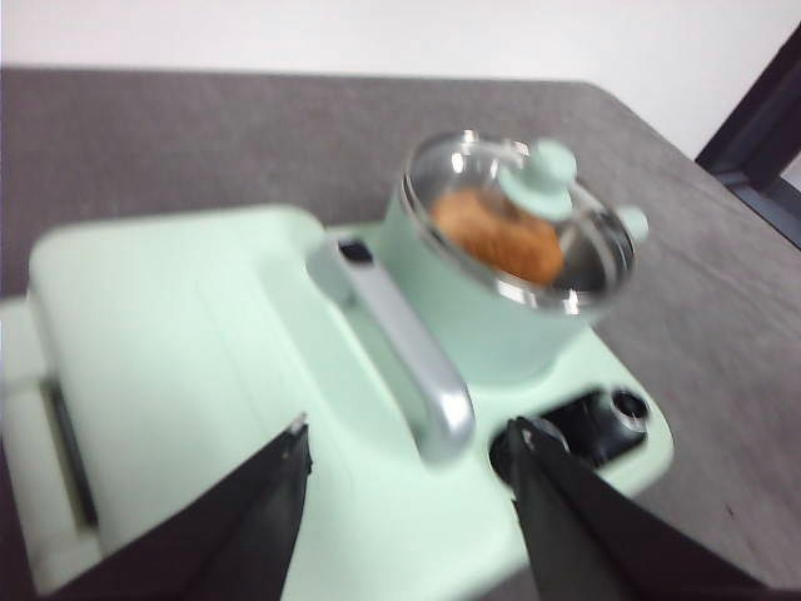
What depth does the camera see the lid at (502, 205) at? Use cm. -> Roughly 35.5 centimetres.
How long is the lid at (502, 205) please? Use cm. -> I'd guess 15.1 centimetres.
